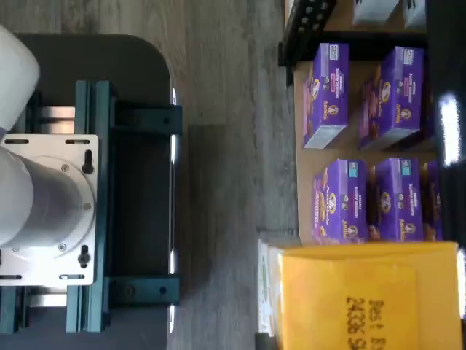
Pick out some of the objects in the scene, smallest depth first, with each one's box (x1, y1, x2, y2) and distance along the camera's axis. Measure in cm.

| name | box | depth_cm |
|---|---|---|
| purple box | [316, 159, 368, 243] | 70.5 |
| purple box | [369, 158, 424, 241] | 71.6 |
| purple box | [303, 44, 349, 149] | 73.3 |
| purple box | [359, 47, 424, 150] | 74.1 |

